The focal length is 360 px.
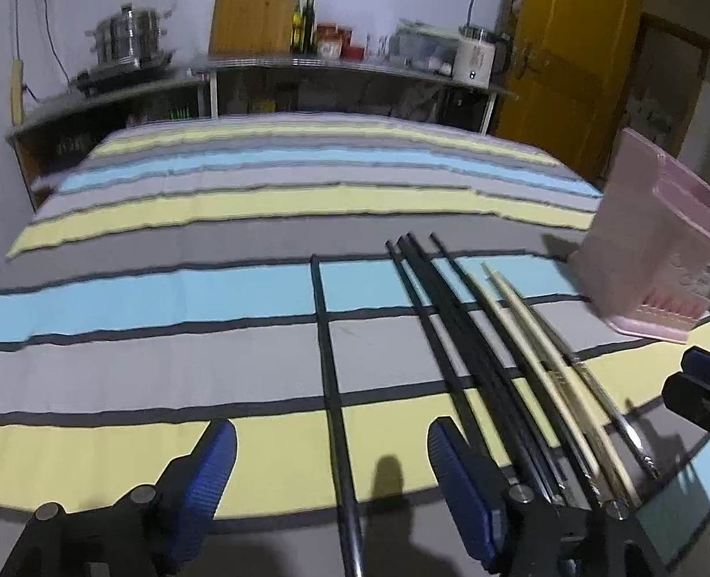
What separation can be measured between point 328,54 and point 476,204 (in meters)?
1.218

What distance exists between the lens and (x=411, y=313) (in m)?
0.204

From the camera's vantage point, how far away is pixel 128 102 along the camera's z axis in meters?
0.908

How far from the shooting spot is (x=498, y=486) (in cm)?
7.3

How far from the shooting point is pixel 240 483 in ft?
0.393

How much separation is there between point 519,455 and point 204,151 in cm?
40.1

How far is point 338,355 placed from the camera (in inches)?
6.88

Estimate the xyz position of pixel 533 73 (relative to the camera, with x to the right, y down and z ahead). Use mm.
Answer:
(776, -950, 1187)

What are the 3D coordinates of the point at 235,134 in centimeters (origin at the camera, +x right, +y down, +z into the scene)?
(-14.7, -19.7, 40.2)

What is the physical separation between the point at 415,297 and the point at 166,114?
44.67 inches

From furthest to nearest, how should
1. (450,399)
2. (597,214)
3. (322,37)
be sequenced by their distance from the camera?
(322,37)
(597,214)
(450,399)

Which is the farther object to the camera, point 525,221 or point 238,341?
point 525,221

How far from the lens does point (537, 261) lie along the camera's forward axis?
0.271m

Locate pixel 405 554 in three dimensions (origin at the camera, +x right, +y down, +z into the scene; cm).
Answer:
(2.1, 10.0, 10.7)

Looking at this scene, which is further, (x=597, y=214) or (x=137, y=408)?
(x=597, y=214)

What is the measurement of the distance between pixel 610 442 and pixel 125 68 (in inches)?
51.32

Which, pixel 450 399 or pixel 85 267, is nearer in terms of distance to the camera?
pixel 450 399

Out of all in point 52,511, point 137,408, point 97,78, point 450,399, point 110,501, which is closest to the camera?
point 52,511

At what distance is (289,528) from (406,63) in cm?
156.4

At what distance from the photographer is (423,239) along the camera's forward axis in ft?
0.868

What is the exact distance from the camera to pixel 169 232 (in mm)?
234

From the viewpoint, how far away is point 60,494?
93mm

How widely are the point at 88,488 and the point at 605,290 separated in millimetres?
350
